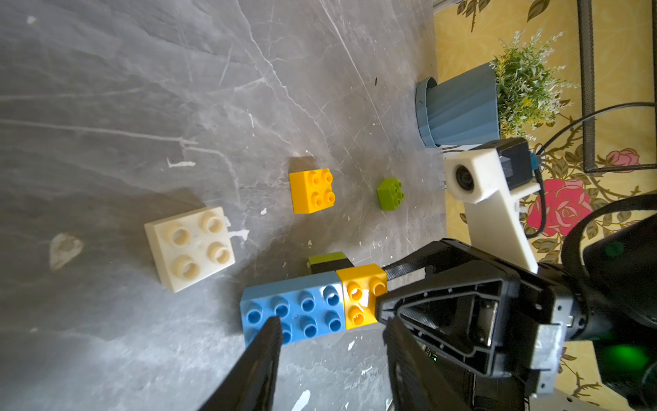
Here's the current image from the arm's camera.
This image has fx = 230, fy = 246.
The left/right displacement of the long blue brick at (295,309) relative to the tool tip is 2 cm to the left.
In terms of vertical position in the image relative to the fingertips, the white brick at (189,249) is further up.
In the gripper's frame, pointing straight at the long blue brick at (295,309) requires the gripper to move down.
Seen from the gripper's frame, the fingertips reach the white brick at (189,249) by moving 7 cm to the left, 2 cm up and 3 cm forward.
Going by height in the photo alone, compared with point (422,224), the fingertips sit lower.
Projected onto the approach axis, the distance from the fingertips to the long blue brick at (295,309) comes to 3 cm.
